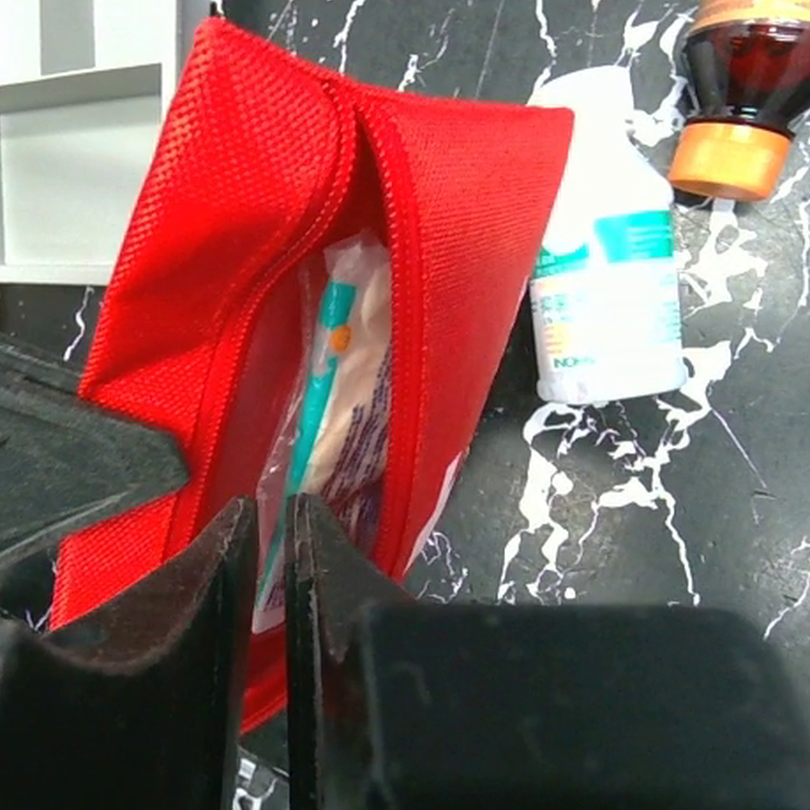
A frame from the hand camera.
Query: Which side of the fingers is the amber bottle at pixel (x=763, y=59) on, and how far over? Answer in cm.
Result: Maybe 13.3 cm to the right.
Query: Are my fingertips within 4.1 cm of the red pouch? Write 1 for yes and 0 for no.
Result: 0
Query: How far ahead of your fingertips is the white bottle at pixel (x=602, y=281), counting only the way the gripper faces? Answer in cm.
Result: About 8.0 cm along the axis.
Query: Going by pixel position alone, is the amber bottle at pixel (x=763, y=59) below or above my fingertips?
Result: In the photo, the amber bottle at pixel (x=763, y=59) is above the fingertips.
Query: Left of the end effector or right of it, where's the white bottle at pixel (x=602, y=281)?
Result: Right.
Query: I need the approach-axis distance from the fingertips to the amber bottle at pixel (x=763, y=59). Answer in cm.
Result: 11.0 cm or so.
